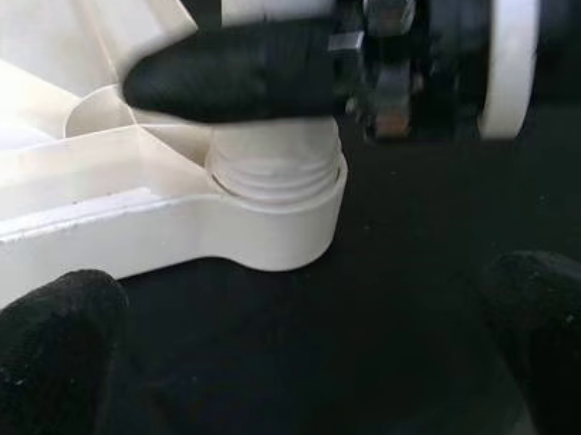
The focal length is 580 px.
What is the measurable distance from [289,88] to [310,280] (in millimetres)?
98

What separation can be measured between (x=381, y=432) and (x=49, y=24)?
0.276 meters

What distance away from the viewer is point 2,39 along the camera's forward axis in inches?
12.18

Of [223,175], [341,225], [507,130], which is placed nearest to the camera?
[507,130]

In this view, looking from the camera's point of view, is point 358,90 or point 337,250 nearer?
point 358,90

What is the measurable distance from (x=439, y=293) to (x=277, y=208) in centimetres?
8.0

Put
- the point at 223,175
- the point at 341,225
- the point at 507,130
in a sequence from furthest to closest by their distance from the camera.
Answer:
1. the point at 341,225
2. the point at 223,175
3. the point at 507,130

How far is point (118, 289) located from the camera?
0.099 meters

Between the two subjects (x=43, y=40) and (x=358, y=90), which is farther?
(x=43, y=40)

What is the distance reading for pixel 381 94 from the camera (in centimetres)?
15.6

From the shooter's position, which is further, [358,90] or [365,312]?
[365,312]

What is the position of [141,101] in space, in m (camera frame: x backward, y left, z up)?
(-0.179, 0.047, 0.036)

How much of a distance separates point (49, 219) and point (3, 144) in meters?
0.069

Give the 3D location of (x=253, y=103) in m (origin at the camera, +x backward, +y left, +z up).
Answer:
(-0.163, 0.010, 0.032)

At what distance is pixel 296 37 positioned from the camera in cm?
15.3

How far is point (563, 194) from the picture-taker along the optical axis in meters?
0.288

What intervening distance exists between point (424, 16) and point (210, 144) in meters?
0.094

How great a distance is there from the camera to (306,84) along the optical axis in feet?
0.515

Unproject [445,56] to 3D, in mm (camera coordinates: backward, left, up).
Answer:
(-143, -38, 39)

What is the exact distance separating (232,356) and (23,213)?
95mm

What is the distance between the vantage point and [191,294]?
0.224 metres

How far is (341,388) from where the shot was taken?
8.06 inches

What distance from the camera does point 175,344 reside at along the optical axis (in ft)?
0.684
